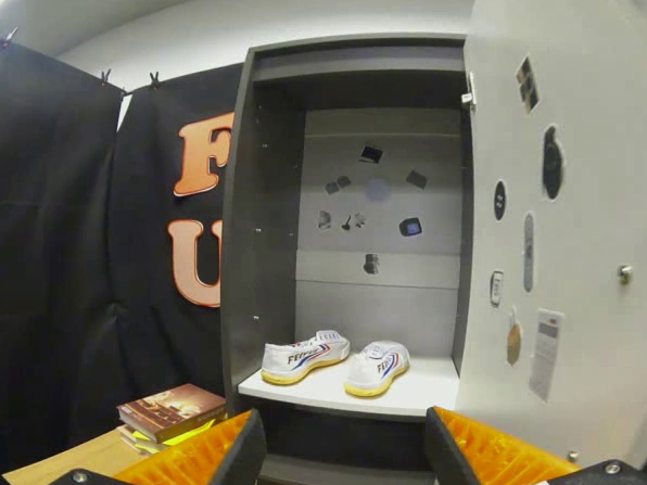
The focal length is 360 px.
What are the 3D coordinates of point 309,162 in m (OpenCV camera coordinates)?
(-0.032, -0.206, 0.775)

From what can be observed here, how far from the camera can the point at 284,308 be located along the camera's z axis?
696 mm

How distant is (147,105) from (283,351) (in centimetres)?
101.0

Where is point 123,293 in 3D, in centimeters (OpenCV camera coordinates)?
(-65.0, 17.5, 101.0)

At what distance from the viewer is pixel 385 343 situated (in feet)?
2.155

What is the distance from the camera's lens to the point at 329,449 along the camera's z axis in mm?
545

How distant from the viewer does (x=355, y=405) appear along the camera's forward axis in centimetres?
44.4

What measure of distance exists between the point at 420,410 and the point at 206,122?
964 mm

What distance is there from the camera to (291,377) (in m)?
0.505

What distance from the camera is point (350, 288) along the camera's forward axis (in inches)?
29.25

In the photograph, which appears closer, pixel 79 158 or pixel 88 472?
pixel 88 472

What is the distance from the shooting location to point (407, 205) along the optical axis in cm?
72.2

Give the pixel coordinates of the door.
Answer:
(588, 221)

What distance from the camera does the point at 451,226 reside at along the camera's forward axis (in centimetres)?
69.6

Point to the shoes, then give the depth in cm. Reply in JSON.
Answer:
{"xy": [330, 354], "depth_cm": 59.9}

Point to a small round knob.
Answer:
[625, 273]

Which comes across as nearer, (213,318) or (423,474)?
(423,474)

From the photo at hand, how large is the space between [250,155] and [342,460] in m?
0.609

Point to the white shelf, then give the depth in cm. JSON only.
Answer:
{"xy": [403, 396], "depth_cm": 46.5}

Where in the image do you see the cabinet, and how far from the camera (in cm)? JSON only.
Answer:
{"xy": [263, 221], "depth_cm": 59.9}

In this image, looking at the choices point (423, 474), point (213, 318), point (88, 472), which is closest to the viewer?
point (88, 472)

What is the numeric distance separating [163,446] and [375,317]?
0.561 m
